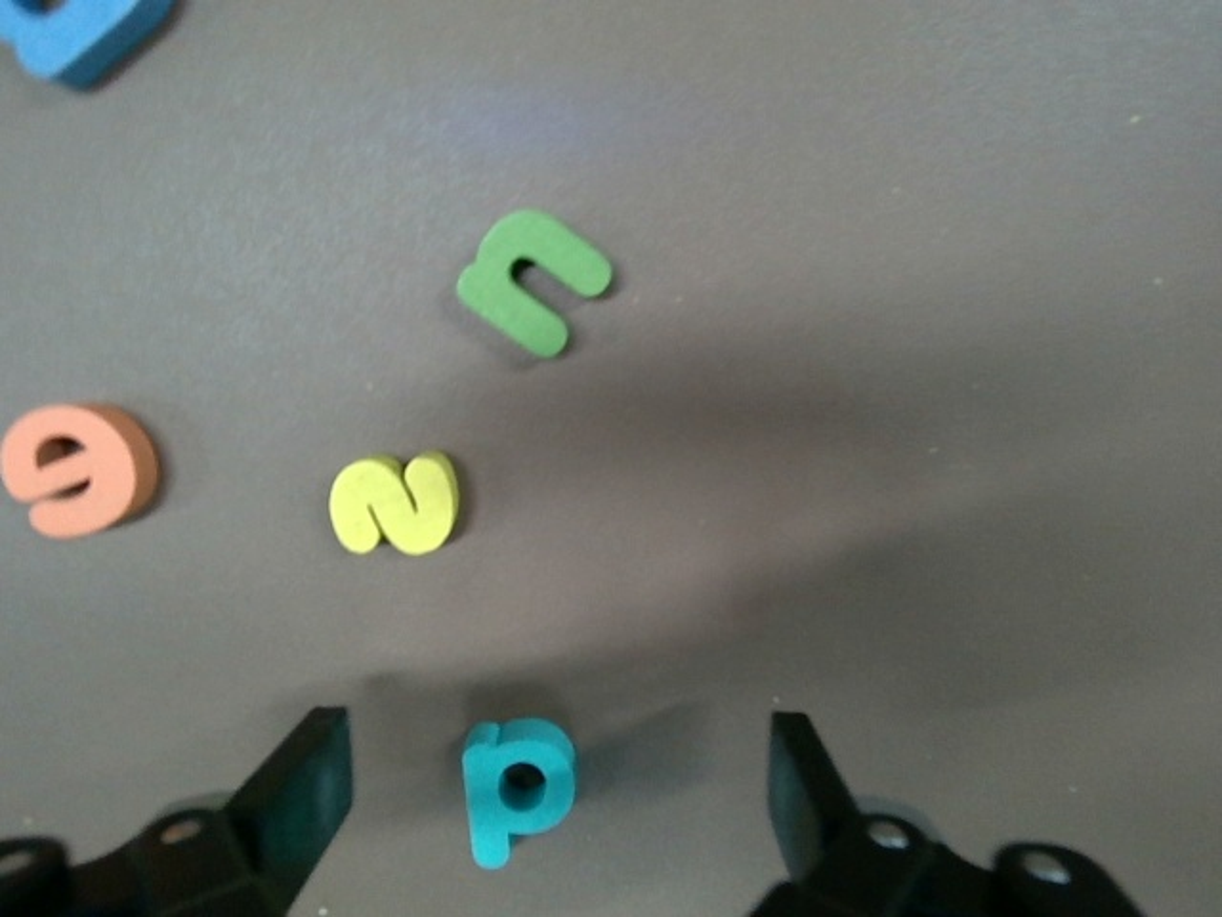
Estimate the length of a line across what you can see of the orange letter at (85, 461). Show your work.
Actual size ≈ 2.7 cm
Edges: (13, 497), (143, 433)
Size in the image = √((143 - 13)² + (497 - 433)²) = 145 px
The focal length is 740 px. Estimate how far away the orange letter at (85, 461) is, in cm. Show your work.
Distance from the camera = focal length × actual size / size in the image = 740 × 2.7 / 145 = 13.8 cm
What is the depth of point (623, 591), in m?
0.163
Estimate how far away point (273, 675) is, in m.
0.163
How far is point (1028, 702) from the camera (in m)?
0.172
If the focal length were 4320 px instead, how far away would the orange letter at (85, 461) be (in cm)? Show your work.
Distance from the camera = focal length × actual size / size in the image = 4320 × 2.7 / 145 = 80.4 cm
